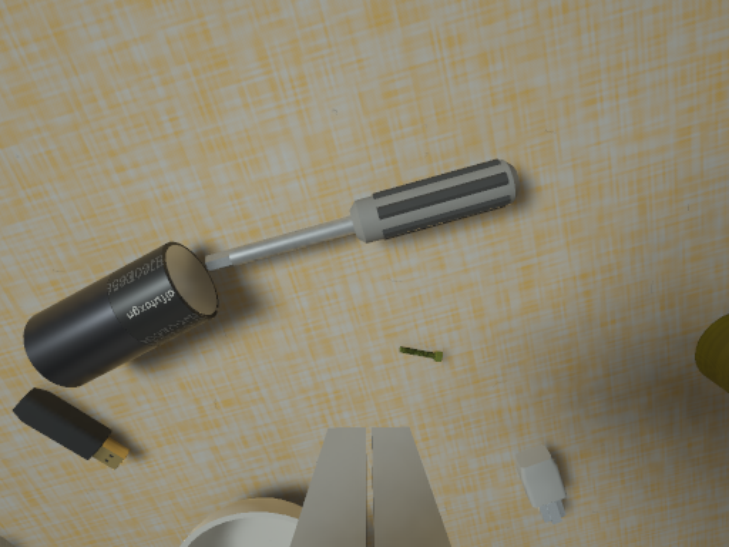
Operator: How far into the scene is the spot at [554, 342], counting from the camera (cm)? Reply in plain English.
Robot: The distance between the lens and the spot at [554, 342] is 21.1 cm.
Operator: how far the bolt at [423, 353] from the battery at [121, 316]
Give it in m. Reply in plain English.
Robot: The actual distance between the bolt at [423, 353] and the battery at [121, 316] is close to 0.122 m.
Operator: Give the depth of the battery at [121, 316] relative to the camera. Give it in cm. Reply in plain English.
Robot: The depth of the battery at [121, 316] is 16.0 cm.
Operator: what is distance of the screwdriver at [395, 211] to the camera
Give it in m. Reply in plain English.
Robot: The estimated depth of the screwdriver at [395, 211] from the camera is 0.167 m.
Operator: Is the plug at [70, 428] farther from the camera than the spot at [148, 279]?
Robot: Yes.
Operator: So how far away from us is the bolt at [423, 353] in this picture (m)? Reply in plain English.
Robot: The bolt at [423, 353] lies at roughly 0.205 m from the camera.
